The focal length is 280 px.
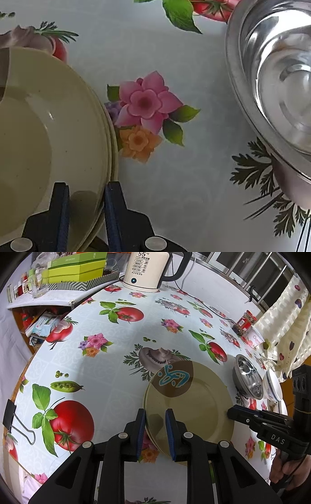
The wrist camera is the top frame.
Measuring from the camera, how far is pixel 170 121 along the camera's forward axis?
16.3 cm

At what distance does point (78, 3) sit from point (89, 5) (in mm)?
10

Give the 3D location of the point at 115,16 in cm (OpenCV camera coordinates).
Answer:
(-2.7, -8.3, 19.6)

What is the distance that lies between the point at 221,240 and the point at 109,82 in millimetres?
117

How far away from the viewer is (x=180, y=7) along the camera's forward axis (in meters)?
0.20

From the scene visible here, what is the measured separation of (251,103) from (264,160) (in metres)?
0.04

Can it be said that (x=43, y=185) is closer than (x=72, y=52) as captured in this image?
Yes

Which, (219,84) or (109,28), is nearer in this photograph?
(219,84)

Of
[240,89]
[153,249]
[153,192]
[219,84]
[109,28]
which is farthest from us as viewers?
[109,28]

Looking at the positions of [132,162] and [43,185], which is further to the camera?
[132,162]

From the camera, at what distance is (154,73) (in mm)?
176

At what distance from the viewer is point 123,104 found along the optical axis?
169 mm

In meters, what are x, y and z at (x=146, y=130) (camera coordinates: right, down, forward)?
(-0.005, 0.003, 0.162)

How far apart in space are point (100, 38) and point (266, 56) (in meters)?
0.12

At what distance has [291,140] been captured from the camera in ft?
0.51

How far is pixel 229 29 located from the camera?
0.454ft

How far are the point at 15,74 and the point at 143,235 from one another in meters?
0.12

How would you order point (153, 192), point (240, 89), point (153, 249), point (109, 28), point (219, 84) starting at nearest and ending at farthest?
point (153, 249), point (240, 89), point (153, 192), point (219, 84), point (109, 28)

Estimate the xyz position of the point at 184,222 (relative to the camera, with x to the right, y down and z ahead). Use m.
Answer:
(0.017, 0.051, 0.143)

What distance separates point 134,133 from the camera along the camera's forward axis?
16.2 centimetres

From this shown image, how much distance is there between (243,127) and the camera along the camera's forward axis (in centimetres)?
15.9

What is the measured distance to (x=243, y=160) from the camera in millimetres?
152

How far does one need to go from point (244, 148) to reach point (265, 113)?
2.6 centimetres
